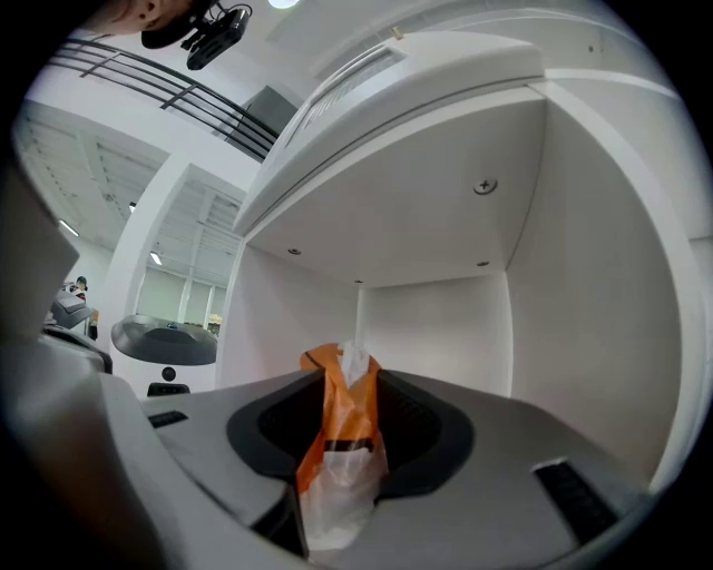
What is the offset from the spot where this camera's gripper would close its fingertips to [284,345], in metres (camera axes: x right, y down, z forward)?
(-0.083, 0.025, 0.087)

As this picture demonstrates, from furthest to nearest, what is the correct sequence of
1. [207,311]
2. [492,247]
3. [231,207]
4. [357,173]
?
[207,311], [231,207], [492,247], [357,173]

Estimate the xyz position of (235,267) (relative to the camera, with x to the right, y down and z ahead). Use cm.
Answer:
(-13.8, -1.8, 16.7)

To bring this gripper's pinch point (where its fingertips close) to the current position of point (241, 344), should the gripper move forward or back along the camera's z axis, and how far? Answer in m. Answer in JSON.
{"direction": "forward", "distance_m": 0.047}

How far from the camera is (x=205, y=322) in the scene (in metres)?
4.496

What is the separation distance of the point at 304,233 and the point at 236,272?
90mm

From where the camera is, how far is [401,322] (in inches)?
10.38

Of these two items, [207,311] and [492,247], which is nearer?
[492,247]

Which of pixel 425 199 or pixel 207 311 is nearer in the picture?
pixel 425 199

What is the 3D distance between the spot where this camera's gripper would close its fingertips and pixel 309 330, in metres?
0.134

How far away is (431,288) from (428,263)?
0.236 feet

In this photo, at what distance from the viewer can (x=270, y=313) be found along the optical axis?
0.185 meters

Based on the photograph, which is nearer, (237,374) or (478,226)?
(478,226)

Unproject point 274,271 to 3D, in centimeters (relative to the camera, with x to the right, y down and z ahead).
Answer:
(-10.1, -1.5, 19.4)

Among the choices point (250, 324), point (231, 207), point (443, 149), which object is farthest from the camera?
point (231, 207)

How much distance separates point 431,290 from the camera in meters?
0.247

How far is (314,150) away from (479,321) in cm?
25.5

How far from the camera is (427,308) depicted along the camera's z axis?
9.62 inches

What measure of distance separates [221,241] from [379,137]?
341.0cm

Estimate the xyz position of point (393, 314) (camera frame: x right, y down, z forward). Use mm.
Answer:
(62, 52, 276)

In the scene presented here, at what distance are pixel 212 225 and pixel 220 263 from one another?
1582mm

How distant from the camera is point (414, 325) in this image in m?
0.249

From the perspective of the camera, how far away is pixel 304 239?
162mm

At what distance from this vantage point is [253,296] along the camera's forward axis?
0.563 ft

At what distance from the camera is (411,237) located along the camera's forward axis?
0.144 meters

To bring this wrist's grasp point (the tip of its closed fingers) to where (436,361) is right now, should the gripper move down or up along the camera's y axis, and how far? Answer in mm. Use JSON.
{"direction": "down", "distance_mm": 58}

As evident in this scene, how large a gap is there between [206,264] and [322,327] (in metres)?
4.671
